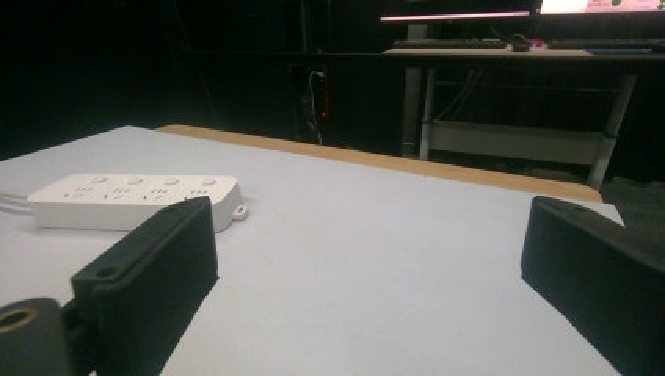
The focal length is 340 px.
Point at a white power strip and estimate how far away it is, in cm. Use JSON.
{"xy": [132, 195], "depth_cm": 34.0}
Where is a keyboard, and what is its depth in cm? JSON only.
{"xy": [463, 43], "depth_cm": 142.8}
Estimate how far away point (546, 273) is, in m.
0.09
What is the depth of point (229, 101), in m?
1.70
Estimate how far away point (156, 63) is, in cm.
133.0
